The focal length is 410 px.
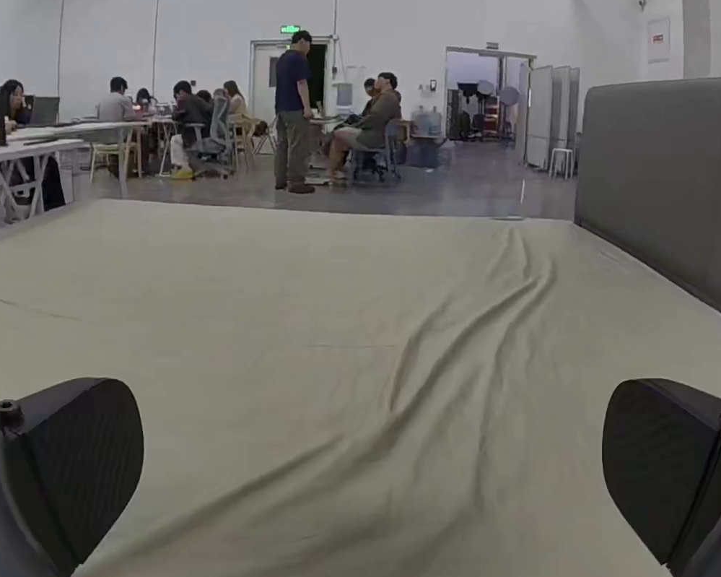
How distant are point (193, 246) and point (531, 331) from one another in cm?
85.8

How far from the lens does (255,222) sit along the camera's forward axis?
50.88 inches

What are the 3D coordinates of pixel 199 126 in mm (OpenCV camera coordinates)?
(-1937, -1827, 4344)

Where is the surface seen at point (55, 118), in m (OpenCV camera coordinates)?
(-2.345, -1.116, 2.360)

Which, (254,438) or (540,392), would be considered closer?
(254,438)

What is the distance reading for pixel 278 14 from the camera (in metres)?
5.913

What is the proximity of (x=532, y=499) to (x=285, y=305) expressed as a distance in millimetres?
553

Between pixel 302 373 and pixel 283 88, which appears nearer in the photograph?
pixel 302 373

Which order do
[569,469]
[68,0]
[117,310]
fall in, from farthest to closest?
[68,0], [117,310], [569,469]

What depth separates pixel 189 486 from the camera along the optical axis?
0.386 metres

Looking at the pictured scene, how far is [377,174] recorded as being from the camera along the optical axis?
502.2cm

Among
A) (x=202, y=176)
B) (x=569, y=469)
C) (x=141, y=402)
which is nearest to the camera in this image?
(x=569, y=469)

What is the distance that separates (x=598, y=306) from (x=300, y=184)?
3.692 metres

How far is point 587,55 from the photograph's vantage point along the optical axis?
6.037 metres

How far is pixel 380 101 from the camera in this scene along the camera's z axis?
4.017 meters

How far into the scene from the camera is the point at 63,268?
2.729 ft

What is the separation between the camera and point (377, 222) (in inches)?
53.34

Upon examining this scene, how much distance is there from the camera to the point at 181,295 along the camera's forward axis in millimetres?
789

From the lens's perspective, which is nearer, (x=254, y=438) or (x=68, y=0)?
(x=254, y=438)

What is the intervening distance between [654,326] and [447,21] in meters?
7.094

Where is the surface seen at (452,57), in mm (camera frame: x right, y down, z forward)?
(1697, -4130, 6481)

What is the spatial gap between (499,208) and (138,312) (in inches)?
148.99

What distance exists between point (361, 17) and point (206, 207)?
624.3cm
